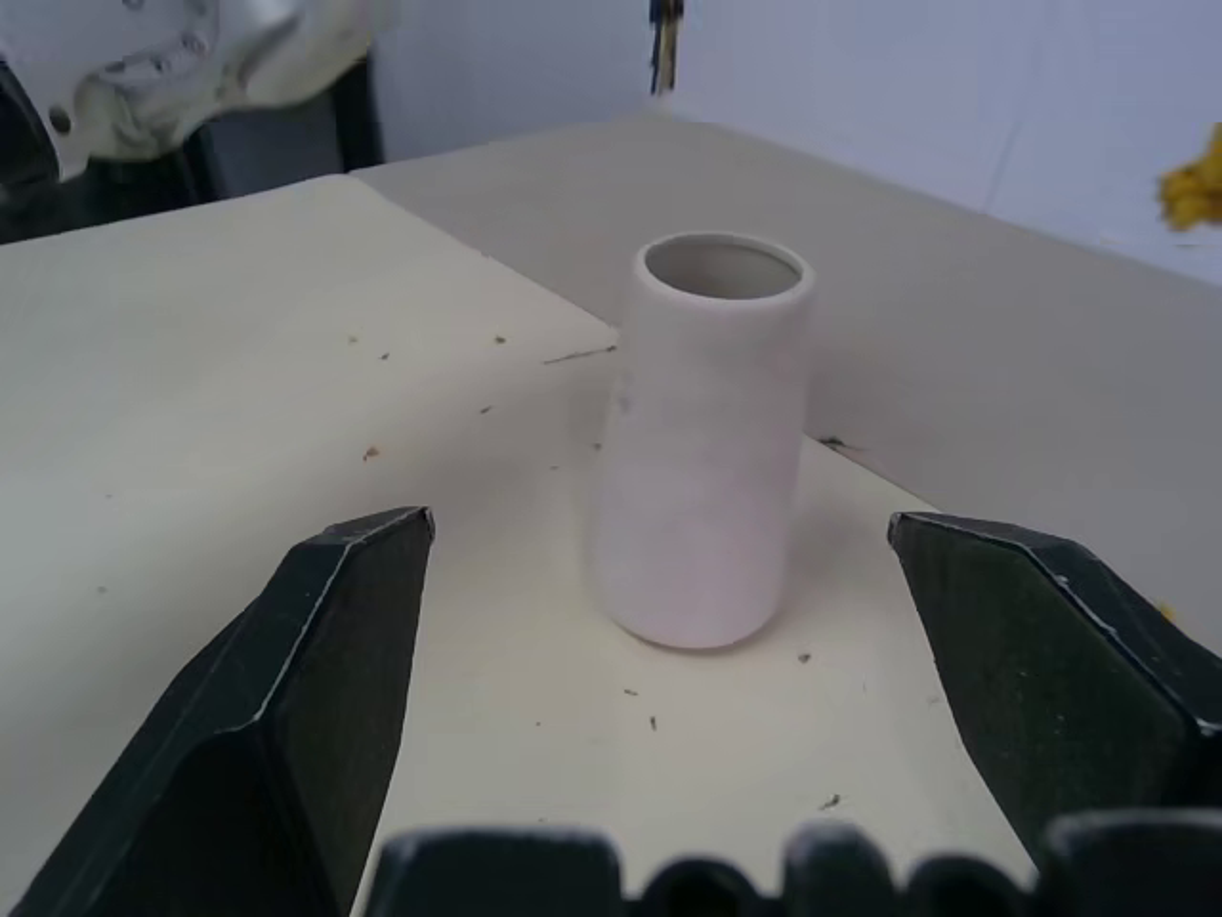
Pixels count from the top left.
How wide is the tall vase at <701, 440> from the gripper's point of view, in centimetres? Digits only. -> 6.5
